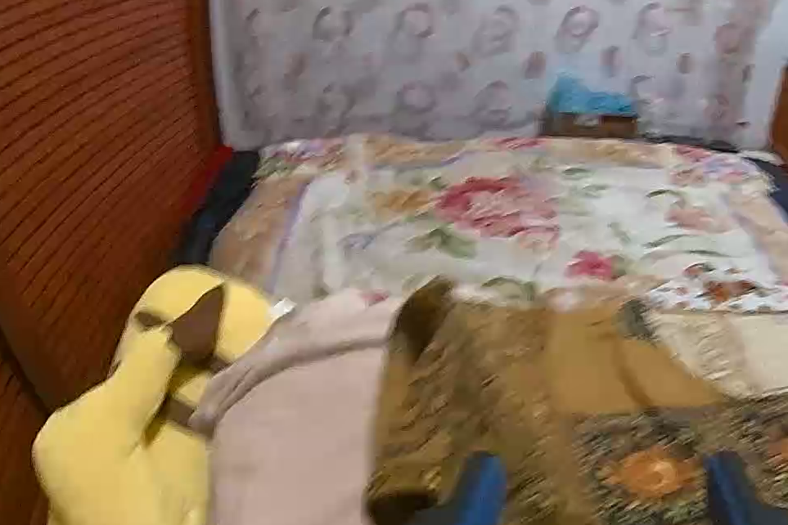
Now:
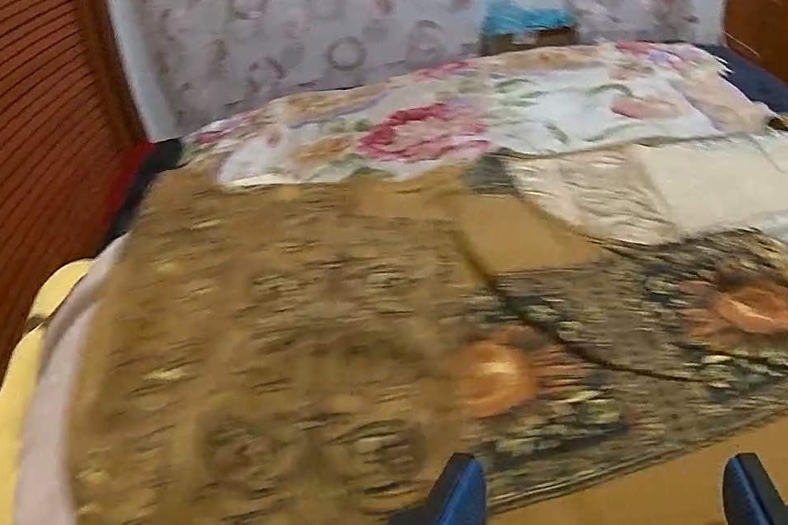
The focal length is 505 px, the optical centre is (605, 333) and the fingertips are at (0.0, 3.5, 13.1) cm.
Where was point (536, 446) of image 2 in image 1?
[683, 516]
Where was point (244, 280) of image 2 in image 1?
[493, 381]
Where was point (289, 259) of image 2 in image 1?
[519, 370]
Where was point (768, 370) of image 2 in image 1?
out of view
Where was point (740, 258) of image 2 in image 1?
out of view
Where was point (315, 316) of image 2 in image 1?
[540, 412]
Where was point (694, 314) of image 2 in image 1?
[768, 449]
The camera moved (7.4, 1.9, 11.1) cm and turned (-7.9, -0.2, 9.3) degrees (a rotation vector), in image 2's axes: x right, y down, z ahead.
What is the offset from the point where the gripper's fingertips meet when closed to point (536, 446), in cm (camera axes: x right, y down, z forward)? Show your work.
Match in image 1: (683, 516)
Lens distortion: too large to triangulate
Depth by eye ≈ 14.2 cm
Right of the camera = (x - centre x) · depth / focal length = (536 - 605) · 14.2 / 505 = -1.9 cm
Down from the camera = (y - centre y) · depth / focal length = (446 - 333) · 14.2 / 505 = 3.2 cm
Offset = (right, down, depth) - fingertips = (-1.9, 3.2, 14.2) - (0.0, 3.5, 13.1) = (-1.9, -0.3, 1.1) cm
Between the fingers? maybe
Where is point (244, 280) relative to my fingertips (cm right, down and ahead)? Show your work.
Match in image 1: (493, 381)
Lens distortion: too large to triangulate
Depth by eye ≈ 14.8 cm
Right of the camera ≈ -13.1 cm
Down from the camera ≈ -1.9 cm
Offset = (right, down, depth) - fingertips = (-13.1, -1.9, 14.8) - (0.0, 3.5, 13.1) = (-13.1, -5.4, 1.7) cm
Between the fingers? no
